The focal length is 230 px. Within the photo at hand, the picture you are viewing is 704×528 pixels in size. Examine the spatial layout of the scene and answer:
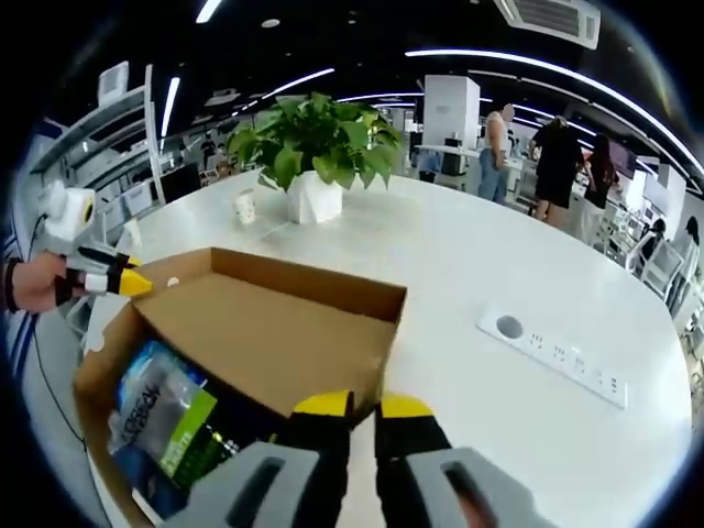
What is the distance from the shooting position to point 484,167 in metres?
2.039

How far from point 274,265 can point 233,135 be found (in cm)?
35.9

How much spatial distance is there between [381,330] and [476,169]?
2988 mm

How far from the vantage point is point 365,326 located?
0.710 feet

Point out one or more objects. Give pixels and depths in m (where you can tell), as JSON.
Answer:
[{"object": "lid", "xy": [275, 336], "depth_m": 0.184}, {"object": "shoe box", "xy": [105, 373]}]

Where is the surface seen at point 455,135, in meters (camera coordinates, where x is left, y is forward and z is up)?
(-2.076, 4.028, 3.231)

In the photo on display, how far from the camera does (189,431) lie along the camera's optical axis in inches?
3.83

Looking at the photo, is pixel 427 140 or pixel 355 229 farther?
pixel 427 140

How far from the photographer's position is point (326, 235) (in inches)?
18.28

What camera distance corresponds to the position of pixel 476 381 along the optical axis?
207 mm

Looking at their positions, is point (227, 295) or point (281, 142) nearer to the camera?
point (227, 295)

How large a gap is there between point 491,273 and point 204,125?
6.721 meters

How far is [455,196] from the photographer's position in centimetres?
72.4

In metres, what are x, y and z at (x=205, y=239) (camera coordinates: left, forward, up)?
(0.403, 0.491, 0.112)

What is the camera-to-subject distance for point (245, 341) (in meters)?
0.171

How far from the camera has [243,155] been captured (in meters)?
0.388

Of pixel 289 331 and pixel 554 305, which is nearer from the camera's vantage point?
pixel 289 331

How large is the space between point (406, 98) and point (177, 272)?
6.362m
